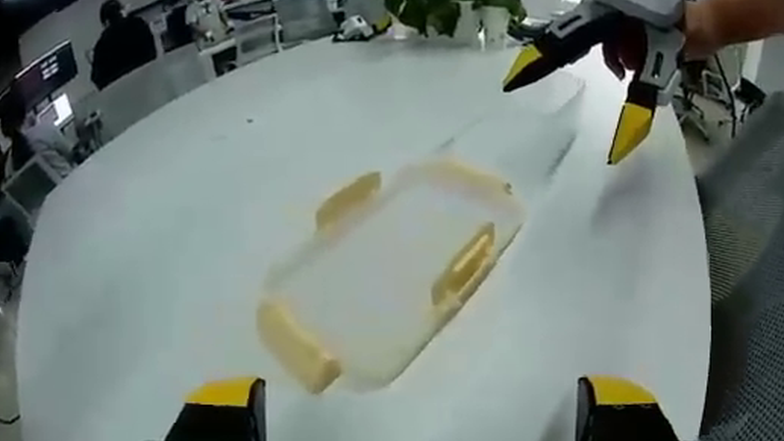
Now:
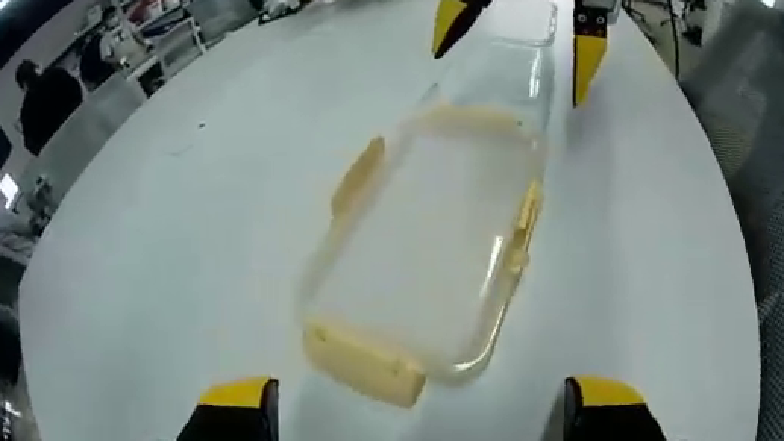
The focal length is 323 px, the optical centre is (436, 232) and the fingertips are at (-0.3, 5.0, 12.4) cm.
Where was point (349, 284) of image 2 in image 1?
[308, 283]
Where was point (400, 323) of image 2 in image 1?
[337, 323]
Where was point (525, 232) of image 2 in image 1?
[465, 278]
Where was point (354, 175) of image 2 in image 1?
[342, 197]
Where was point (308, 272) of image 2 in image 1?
[278, 266]
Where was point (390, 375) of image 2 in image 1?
[307, 357]
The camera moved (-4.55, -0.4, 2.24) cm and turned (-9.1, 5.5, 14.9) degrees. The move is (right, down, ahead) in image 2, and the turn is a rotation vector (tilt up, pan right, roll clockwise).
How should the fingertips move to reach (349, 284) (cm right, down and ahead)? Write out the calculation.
In image 1: (308, 283)
Lens distortion: too large to triangulate
Depth by eye ≈ 17.3 cm
Right of the camera ≈ -4.8 cm
Down from the camera ≈ 2.9 cm
From the fingertips = (right, down, depth) - fingertips = (-4.8, 2.9, 17.3) - (-0.3, 5.0, 12.4) = (-4.5, -2.1, 4.9) cm
Between the fingers? no
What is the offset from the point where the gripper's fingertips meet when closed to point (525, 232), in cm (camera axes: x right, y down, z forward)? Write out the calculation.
In image 1: (465, 278)
Lens distortion: small
With the camera's turn undone = (465, 278) rotated by (9.1, -5.5, -14.9) degrees = (438, 222)
Parallax in x = 438 - 525 = -87 px
Pixels from centre = 438 - 436 = 2 px
Depth = (focal length * move right - pixels from centre * move ahead) / parallax = (323 * (-4.55) - 2 * 2.24) / (-87) = (-1469.65 - 4.48) / (-87) = -1474.13 / (-87) = 16.9 cm
Right of the camera = (x - centre x) * depth / focal length = (525 - 436) * 16.9 / 323 = 4.7 cm
Down from the camera = (y - centre y) * depth / focal length = (232 - 232) * 16.9 / 323 = 0.0 cm
From the fingertips = (right, down, depth) - fingertips = (4.7, 0.0, 16.9) - (-0.3, 5.0, 12.4) = (5.0, -5.0, 4.5) cm
Between the fingers? no
